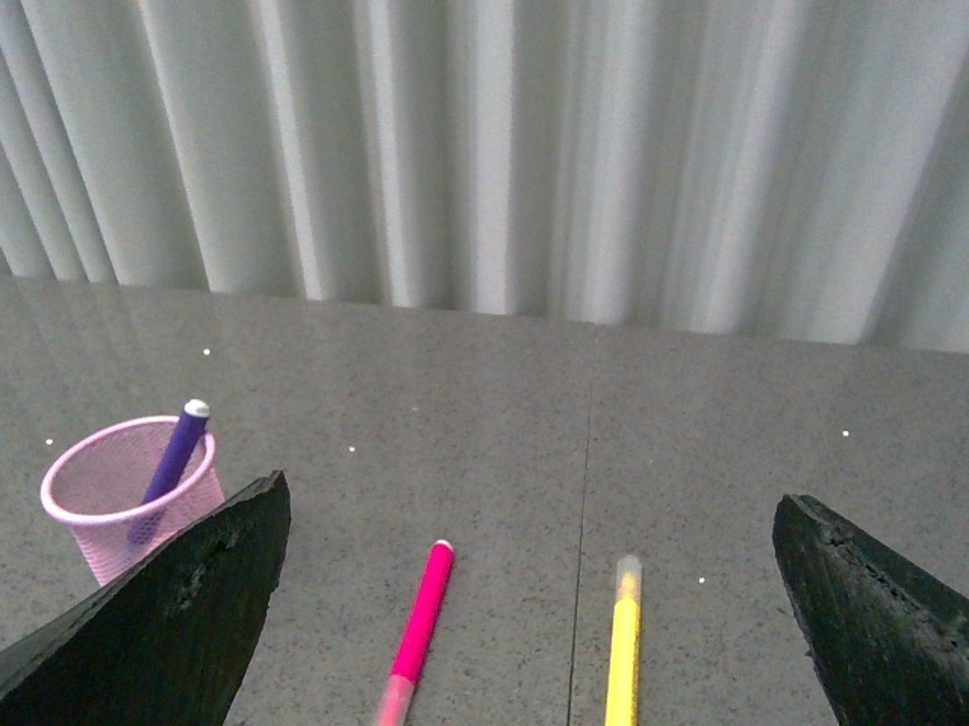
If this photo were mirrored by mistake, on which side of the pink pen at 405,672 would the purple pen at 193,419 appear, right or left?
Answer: right
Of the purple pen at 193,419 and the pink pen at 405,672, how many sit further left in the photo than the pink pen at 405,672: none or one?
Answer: one
